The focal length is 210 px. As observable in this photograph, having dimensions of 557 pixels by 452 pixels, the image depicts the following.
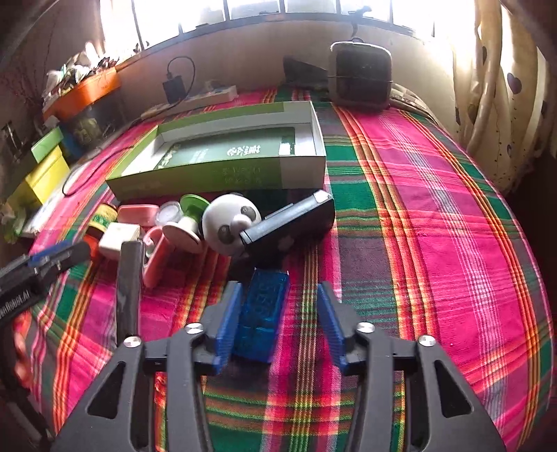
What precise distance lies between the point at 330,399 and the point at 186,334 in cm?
8.1

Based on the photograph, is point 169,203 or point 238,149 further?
point 238,149

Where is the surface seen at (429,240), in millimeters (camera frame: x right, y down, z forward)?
(122, 5, 141)

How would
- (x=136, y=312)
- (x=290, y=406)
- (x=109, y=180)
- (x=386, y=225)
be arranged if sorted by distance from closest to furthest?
(x=290, y=406)
(x=136, y=312)
(x=386, y=225)
(x=109, y=180)

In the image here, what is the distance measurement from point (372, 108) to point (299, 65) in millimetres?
226

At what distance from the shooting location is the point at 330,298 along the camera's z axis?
9.6cm

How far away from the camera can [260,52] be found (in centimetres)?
39.3

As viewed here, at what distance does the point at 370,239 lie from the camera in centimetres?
14.8

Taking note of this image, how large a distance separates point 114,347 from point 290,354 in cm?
12.8

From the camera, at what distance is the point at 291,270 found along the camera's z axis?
5.47 inches

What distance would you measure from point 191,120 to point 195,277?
248 millimetres

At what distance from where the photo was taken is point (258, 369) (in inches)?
3.96

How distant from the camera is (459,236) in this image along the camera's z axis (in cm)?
13.9

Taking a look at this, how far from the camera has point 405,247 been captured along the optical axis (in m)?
0.139

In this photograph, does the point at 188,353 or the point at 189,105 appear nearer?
the point at 188,353

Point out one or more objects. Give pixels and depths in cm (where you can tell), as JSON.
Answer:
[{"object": "blue translucent card reader", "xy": [263, 312], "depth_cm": 10.9}, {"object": "panda ball", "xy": [229, 224], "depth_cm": 13.9}, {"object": "green open box", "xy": [222, 159]}, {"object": "small heater", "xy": [361, 80], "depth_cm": 27.9}, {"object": "grey bar", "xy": [129, 277], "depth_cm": 11.7}]

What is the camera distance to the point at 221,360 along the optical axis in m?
0.068

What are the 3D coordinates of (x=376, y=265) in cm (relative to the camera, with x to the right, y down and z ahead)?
(6.8, 2.2, 13.4)
